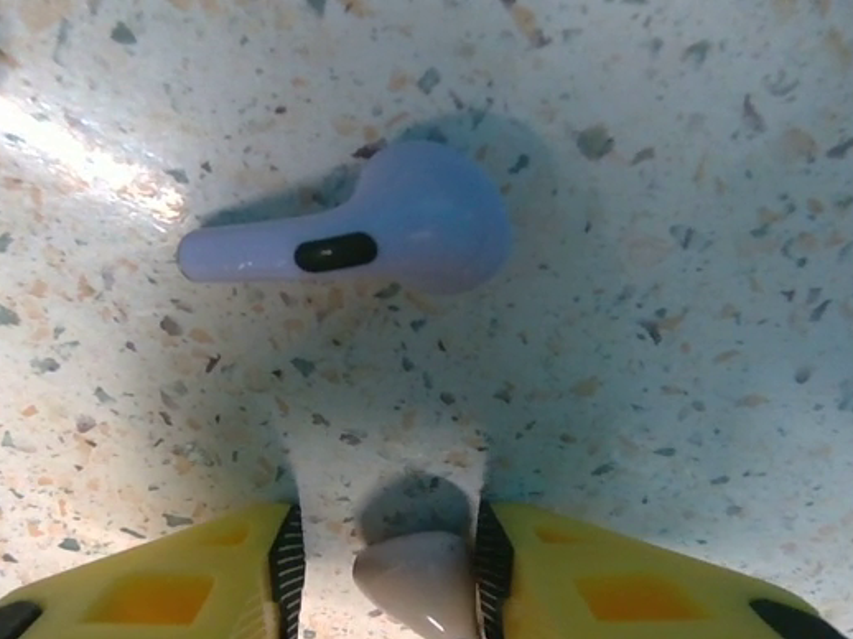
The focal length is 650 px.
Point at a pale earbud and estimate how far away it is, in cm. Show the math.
Position in the image: (415, 575)
Edges: (405, 625), (465, 542)
Size in the image = √((465 − 405)² + (625 − 542)²) = 102 px
Real size ≈ 1.4 cm
Depth = focal length × real size / size in the image = 650 × 1.4 / 102 = 8.9 cm
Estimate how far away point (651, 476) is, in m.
0.086
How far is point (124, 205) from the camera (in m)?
0.069
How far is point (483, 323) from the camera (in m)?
0.076
